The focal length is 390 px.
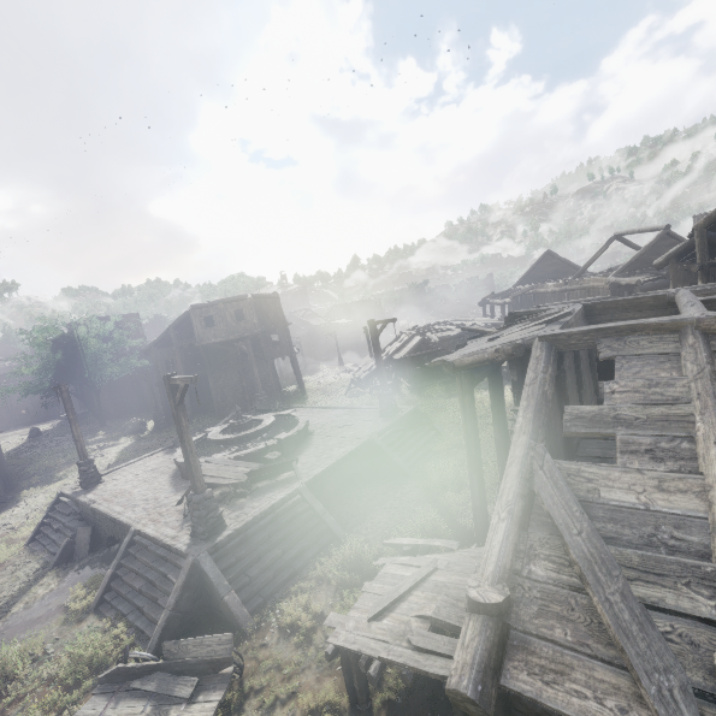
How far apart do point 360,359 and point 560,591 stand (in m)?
65.1

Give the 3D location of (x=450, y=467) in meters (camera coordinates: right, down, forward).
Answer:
(3.46, 4.08, 14.49)

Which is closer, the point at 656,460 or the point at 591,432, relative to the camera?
the point at 656,460

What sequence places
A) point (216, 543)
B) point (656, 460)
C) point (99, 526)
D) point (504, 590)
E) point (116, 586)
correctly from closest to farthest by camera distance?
1. point (504, 590)
2. point (656, 460)
3. point (216, 543)
4. point (116, 586)
5. point (99, 526)

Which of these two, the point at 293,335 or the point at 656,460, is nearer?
the point at 656,460

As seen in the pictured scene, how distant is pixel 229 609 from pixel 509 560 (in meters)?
7.60

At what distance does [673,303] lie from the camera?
1041 cm

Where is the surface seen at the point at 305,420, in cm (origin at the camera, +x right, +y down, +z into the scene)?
(-254, 299, 1853)

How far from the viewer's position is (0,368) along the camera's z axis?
196 ft

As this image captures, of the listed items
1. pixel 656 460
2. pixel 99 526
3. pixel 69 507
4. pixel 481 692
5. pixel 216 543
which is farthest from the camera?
pixel 69 507

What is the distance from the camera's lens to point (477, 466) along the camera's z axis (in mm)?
10257

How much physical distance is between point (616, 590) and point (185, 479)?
1554 cm

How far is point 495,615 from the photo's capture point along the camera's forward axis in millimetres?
4955

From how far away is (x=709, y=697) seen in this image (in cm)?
373

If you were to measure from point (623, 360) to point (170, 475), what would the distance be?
17.1m

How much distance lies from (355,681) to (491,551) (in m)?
3.90

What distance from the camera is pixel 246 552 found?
429 inches

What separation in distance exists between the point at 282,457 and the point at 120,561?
5.90 metres

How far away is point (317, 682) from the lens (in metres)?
7.89

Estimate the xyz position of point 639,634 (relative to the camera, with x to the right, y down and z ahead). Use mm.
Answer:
(3018, 2965, 4207)

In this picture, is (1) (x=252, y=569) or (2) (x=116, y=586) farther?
(2) (x=116, y=586)

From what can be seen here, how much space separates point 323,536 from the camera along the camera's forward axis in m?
12.4

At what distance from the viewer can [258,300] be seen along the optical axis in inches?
1311
